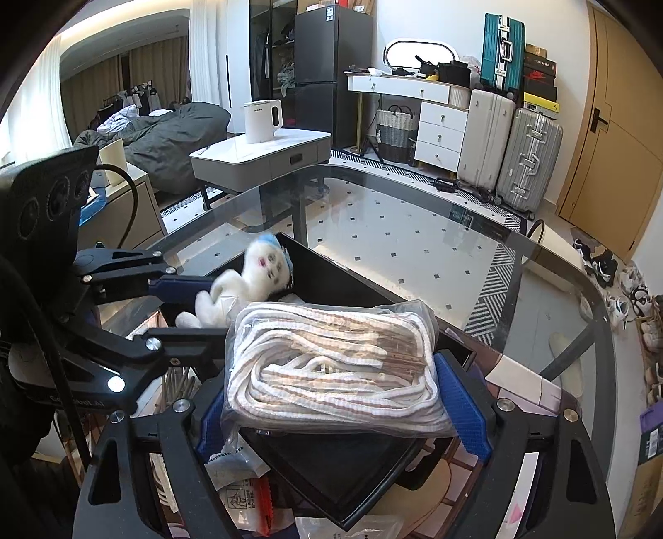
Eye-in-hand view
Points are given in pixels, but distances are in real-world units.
* **point <441, 370> to point <382, 314> straight line:** 3.6 cm
* **how much farther the doll at <265, 270> is than point <287, 368>:** 6.7 cm
* **camera depth of point <175, 118>:** 127.0 cm
